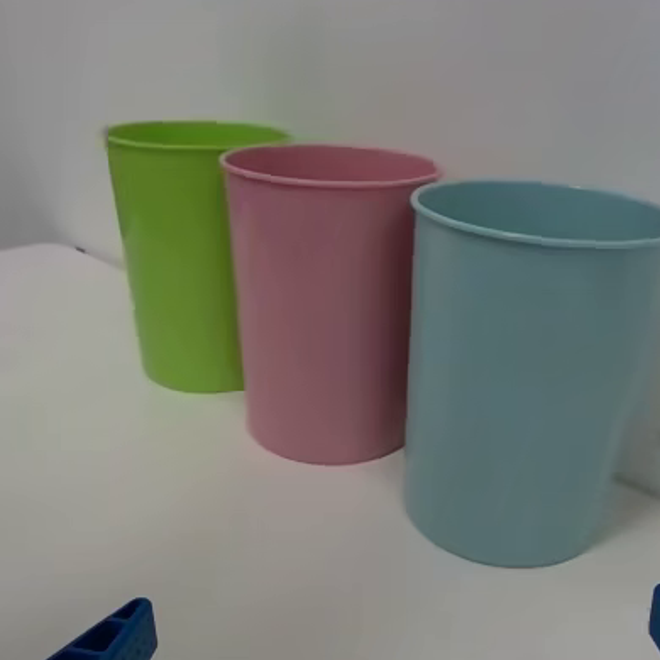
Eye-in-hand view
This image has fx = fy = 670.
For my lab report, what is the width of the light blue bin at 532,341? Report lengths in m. 0.141
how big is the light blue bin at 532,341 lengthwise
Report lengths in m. 0.261
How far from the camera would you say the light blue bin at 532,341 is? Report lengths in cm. 36.2
